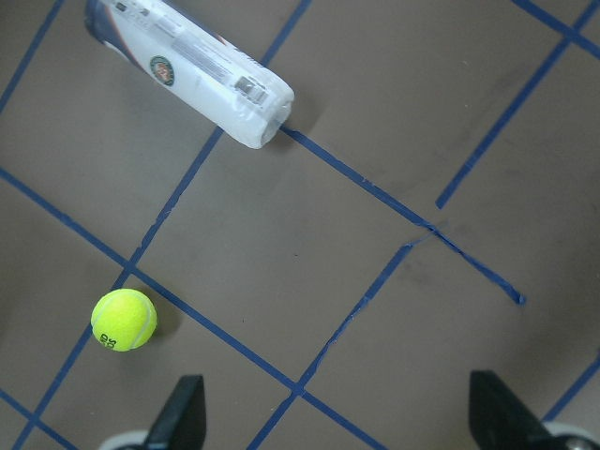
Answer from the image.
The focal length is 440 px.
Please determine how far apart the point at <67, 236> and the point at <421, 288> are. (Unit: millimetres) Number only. 417
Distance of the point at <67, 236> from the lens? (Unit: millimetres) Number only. 521
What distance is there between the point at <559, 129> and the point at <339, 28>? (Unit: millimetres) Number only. 248
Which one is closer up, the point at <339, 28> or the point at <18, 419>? point at <339, 28>
